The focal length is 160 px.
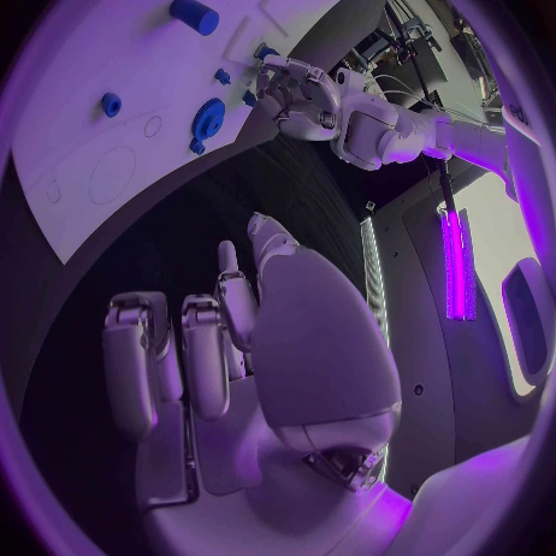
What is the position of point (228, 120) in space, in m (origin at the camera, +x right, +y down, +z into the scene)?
(-0.097, -0.249, 0.252)

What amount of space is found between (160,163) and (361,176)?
298.9cm

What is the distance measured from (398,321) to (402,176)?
202.0cm

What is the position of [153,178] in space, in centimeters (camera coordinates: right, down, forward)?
(-18.7, -12.1, 18.3)

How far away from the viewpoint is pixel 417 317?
1144mm

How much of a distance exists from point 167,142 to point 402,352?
169.2 cm

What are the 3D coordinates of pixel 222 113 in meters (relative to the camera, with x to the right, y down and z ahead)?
(-0.086, -0.208, 0.195)

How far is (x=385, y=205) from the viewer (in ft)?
7.710

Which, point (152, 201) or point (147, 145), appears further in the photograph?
point (152, 201)

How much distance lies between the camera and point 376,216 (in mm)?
2436

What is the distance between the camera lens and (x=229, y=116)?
0.242 metres

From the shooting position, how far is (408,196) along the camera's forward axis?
76.66 inches

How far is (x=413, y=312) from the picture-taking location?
1.196 metres

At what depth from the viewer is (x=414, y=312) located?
1.188 meters

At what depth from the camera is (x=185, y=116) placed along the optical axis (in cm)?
15.3

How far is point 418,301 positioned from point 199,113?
181.8 centimetres

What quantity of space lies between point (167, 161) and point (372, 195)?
3064 millimetres

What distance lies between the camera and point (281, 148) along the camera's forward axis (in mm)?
1462

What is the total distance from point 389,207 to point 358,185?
2.025 feet
